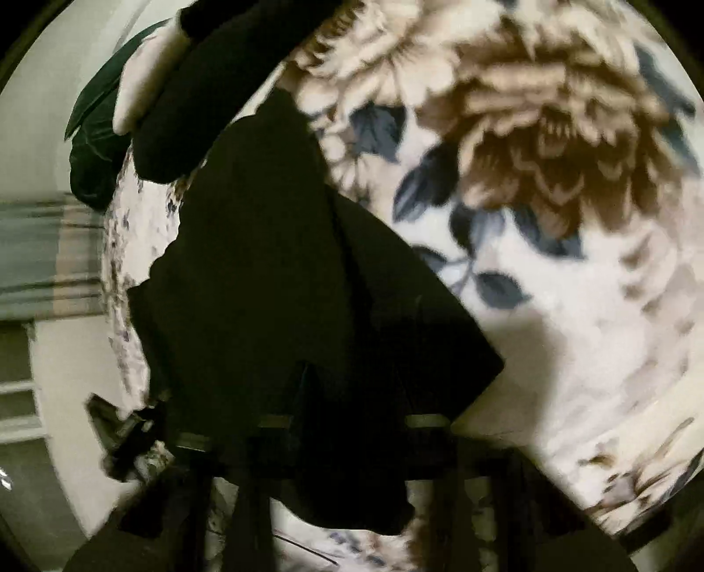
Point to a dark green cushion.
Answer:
[91, 149]

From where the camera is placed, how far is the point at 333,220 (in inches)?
5.85

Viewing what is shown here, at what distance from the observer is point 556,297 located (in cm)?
9.1

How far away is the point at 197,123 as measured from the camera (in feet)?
0.663

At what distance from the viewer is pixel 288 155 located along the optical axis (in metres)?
0.168

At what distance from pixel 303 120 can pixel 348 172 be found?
0.065 m

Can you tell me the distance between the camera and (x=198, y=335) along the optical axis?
0.211 metres

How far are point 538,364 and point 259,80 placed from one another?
0.973 ft

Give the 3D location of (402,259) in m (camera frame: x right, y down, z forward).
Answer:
(0.025, -0.013, 0.130)

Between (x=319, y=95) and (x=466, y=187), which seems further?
(x=319, y=95)

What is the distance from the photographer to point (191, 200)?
23.5 centimetres

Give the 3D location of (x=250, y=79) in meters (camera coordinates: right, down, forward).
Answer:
(-0.092, -0.193, 0.183)

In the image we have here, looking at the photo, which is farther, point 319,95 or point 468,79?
point 319,95

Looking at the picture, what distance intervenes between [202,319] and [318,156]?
0.163 m

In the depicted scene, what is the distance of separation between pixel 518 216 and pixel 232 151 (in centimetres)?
22.5

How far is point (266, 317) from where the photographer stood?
168 mm

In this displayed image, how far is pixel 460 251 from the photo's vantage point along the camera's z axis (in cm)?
11.5
